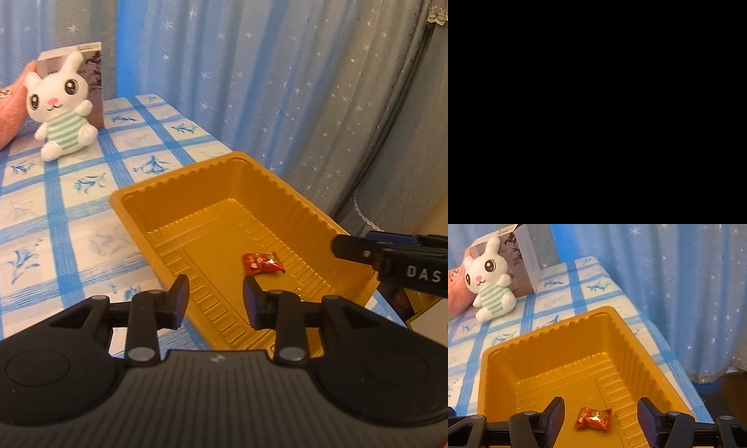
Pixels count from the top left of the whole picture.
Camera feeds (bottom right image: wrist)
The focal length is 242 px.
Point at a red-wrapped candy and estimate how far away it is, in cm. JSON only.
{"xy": [592, 418], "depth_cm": 27.3}
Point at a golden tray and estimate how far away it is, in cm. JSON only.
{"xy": [499, 376], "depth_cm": 33.2}
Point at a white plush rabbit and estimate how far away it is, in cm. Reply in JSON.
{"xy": [488, 283], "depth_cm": 50.2}
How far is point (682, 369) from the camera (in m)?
0.33
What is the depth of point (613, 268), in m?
0.78
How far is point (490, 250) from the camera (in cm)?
49.9
